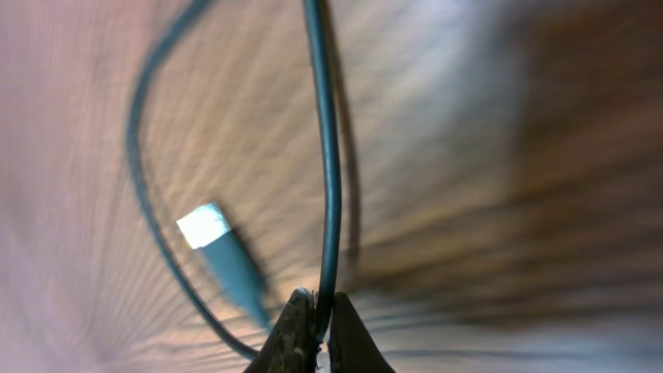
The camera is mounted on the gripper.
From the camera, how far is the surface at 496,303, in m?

0.078 meters

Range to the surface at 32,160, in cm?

26.5 centimeters

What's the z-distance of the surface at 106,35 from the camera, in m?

0.136 meters

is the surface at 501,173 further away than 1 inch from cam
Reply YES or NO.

YES

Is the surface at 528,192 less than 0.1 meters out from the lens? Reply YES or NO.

YES

